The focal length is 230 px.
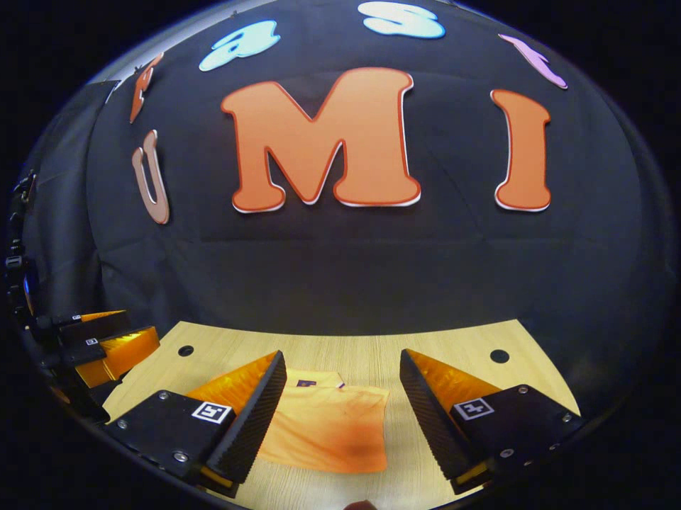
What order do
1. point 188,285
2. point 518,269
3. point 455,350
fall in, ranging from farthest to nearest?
point 188,285 > point 455,350 > point 518,269

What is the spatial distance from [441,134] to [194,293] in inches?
29.16

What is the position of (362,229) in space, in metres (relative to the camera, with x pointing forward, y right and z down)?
(0.413, 0.040, -0.052)

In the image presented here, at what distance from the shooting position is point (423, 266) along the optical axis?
0.436 metres

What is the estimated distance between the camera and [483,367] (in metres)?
0.375

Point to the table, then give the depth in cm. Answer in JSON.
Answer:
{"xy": [449, 343], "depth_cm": 47.9}

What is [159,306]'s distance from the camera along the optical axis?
0.599 meters

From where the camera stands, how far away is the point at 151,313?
0.614 m

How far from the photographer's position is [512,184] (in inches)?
12.56

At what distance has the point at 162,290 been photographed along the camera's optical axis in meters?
0.571

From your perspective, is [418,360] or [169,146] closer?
[418,360]

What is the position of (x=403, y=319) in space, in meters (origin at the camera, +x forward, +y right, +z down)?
(0.514, 0.153, 0.174)

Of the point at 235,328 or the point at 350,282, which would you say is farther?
the point at 235,328

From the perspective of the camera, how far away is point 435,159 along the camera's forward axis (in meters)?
0.329

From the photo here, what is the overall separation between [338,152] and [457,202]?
0.752 feet

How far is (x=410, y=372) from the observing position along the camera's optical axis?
11.9cm

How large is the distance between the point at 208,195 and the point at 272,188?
15.5 cm

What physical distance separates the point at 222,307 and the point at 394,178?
568mm
